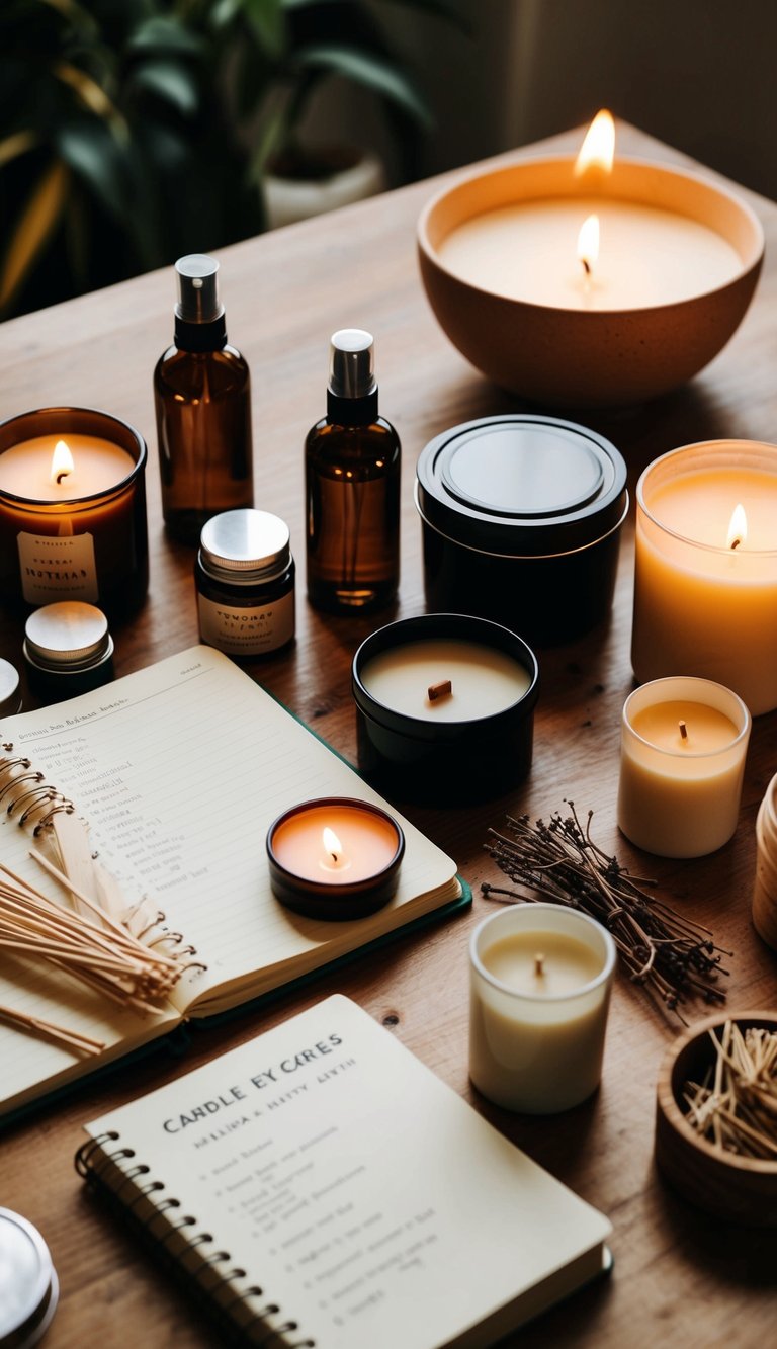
The black metal candle tin at pixel (x=521, y=522) is more remote from the camera than the cream candle in glass at pixel (x=537, y=1007) by nineteen centimetres.
From the lens, the wooden bowl at pixel (x=578, y=329) is about one hundred ten centimetres away.
Taking depth into account, the dried flower bundle at pixel (x=611, y=904) and the amber glass bottle with silver pump at pixel (x=202, y=408) are thirty-one centimetres apart.
